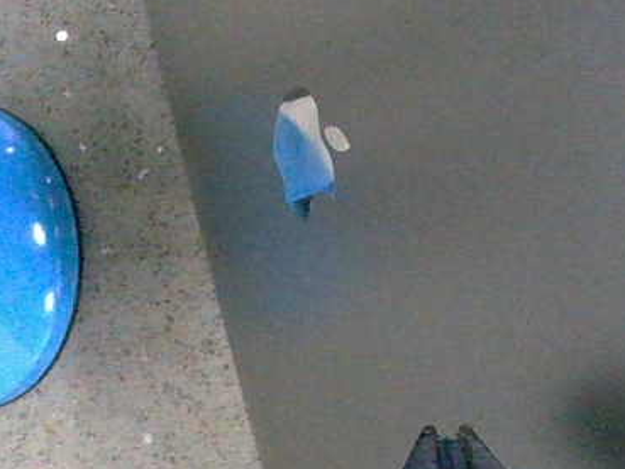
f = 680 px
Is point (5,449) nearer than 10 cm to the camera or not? No
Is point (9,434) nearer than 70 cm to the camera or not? Yes
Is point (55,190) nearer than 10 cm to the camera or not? No
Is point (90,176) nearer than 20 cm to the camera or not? No
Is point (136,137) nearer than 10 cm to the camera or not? No
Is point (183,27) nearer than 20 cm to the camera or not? No
